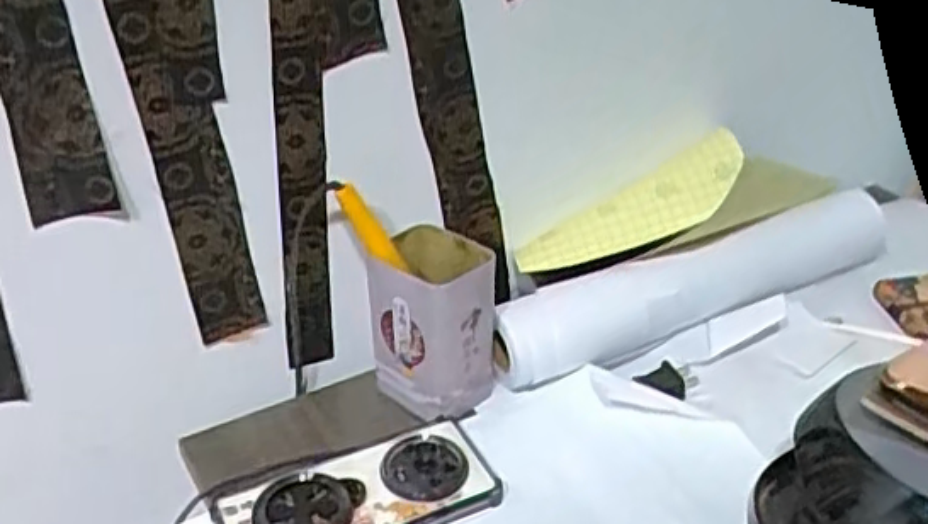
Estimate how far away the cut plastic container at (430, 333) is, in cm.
66.3
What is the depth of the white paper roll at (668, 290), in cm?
73.8
